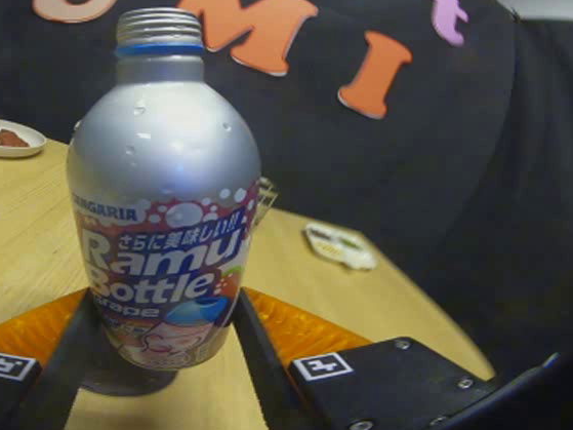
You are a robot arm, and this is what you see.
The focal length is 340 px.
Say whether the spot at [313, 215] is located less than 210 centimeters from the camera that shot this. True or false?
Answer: True.
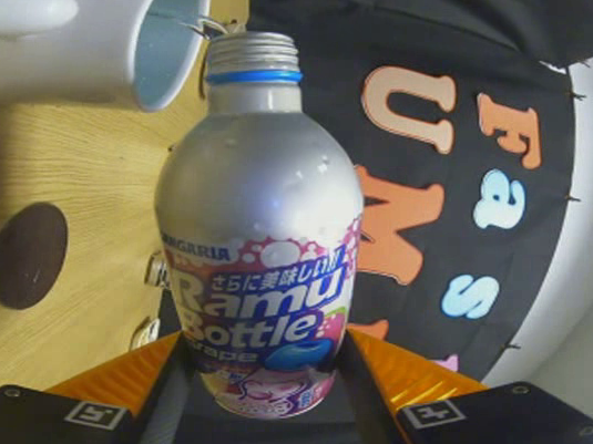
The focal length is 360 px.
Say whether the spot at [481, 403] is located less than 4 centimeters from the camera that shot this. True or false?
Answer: False.
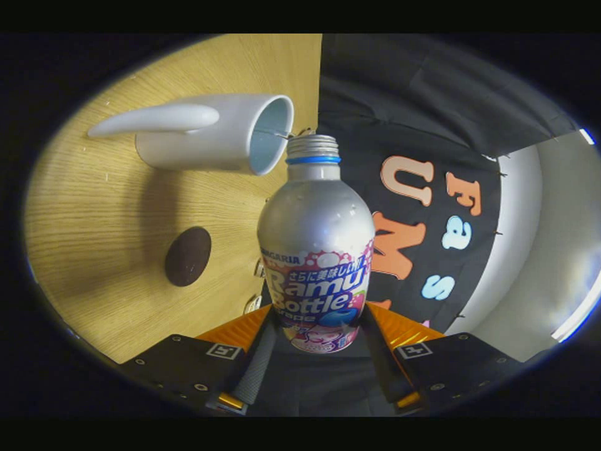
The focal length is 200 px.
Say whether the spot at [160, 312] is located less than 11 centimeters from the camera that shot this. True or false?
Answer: False.
